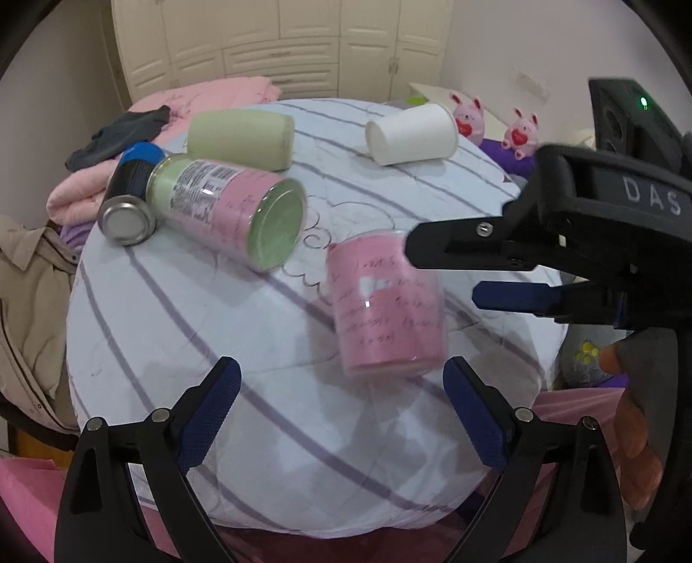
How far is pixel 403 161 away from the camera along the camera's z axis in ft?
0.87

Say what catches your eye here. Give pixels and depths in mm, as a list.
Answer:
- pink cup (385, 303): 124 mm
- striped cushion (182, 329): 161 mm

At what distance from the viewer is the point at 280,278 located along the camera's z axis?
0.19 m

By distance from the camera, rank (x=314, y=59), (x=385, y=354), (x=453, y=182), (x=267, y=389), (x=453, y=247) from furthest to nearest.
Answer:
(x=314, y=59) → (x=453, y=182) → (x=267, y=389) → (x=385, y=354) → (x=453, y=247)

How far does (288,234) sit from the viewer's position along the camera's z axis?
0.611 ft

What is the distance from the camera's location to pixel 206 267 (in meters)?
0.19

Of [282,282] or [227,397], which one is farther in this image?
[282,282]

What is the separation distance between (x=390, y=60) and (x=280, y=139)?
1921mm

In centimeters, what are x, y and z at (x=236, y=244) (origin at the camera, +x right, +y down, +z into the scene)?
(-6.3, -2.5, 15.3)

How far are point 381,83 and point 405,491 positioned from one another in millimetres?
2170

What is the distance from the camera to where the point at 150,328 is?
158 millimetres

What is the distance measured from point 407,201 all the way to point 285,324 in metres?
0.16

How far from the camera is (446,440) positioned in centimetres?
13.0

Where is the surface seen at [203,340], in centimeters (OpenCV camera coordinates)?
(-9.1, 3.7, 15.8)

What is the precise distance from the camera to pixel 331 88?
155.9 centimetres

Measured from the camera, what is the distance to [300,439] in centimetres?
13.0

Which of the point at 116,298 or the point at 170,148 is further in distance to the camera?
the point at 170,148

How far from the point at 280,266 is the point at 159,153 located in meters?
0.21
